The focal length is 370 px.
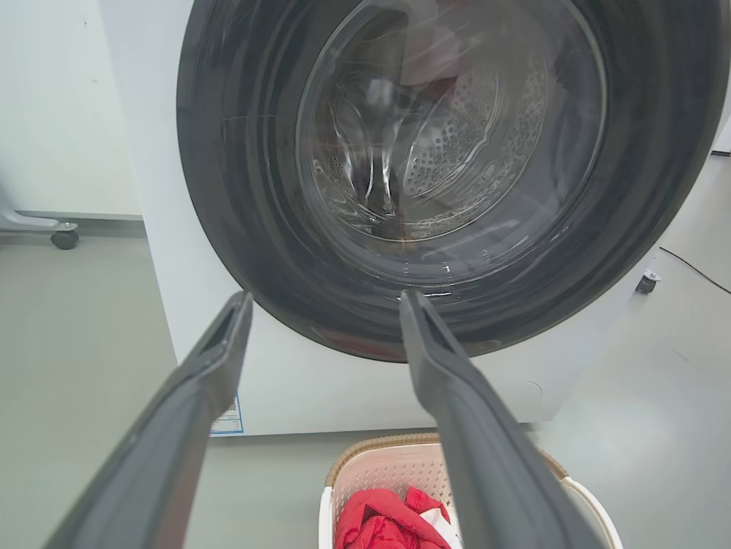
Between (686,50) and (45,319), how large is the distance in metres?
1.07

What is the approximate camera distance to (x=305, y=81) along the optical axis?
311 millimetres

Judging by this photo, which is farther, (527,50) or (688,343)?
(688,343)

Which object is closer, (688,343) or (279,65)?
(279,65)

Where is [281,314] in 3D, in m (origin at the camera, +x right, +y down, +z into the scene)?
(-0.093, 0.045, 0.405)

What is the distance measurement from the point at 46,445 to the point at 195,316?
1.193 feet

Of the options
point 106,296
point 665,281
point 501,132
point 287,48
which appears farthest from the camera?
point 665,281

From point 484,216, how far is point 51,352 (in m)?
0.80

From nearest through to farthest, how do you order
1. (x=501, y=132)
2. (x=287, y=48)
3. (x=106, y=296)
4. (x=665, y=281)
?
(x=287, y=48), (x=501, y=132), (x=106, y=296), (x=665, y=281)

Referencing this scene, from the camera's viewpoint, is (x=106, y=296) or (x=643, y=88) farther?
(x=106, y=296)

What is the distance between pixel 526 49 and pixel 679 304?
1340mm

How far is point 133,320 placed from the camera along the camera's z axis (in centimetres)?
75.6

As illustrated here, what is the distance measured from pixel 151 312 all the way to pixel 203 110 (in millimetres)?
643

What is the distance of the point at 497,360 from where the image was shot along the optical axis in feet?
1.77

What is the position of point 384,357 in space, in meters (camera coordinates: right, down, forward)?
(0.022, 0.102, 0.452)

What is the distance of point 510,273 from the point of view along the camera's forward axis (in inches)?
17.90

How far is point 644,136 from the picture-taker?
1.235 ft

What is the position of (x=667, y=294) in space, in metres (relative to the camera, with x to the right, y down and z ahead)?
(1.021, 0.070, 1.335)

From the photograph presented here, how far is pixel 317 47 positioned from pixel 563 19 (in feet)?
0.65

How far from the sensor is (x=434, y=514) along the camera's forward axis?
474mm

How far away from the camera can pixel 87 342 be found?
0.68 meters

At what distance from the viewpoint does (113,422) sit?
55.0 centimetres

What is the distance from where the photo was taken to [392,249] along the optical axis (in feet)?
1.44
